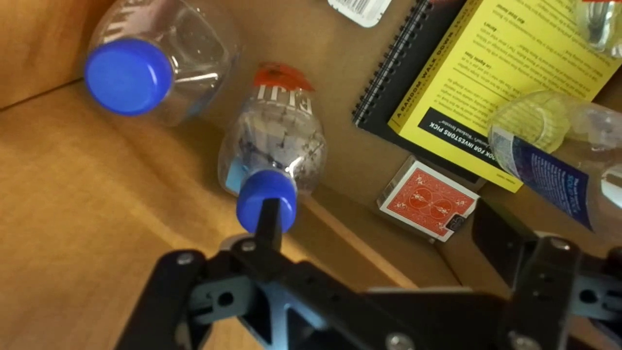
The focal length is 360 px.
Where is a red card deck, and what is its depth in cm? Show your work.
Location: (427, 200)
Endpoints: (412, 227), (443, 175)
Size in the image = √((443 − 412)² + (227 − 175)²) = 61 px
Physical size ≈ 6.6 cm
Depth = focal length × physical size / size in the image = 360 × 6.6 / 61 = 39.0 cm
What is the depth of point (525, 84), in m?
0.302
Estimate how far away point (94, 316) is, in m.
0.133
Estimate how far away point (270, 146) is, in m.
0.215
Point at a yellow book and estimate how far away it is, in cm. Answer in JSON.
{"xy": [486, 82], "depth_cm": 29.9}
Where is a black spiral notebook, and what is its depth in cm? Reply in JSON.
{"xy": [388, 92], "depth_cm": 32.9}
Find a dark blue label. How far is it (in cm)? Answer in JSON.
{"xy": [559, 169], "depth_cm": 22.6}
